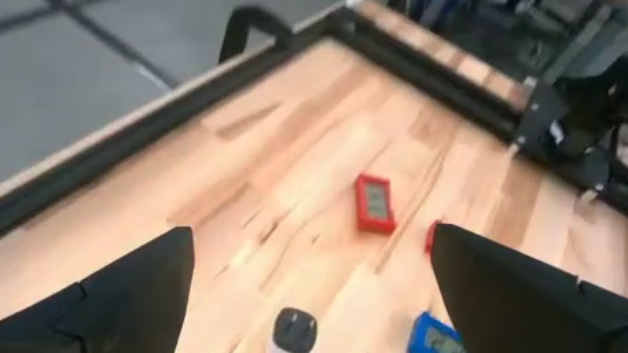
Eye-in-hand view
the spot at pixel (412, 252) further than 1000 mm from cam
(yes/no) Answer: no
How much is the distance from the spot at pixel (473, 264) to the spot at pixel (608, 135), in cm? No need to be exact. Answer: 60 cm
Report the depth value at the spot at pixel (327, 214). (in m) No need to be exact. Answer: 0.44 m
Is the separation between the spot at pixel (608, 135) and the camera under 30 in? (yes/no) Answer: yes
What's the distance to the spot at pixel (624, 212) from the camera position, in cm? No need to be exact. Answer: 60 cm
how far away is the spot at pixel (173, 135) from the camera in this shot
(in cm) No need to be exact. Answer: 44 cm
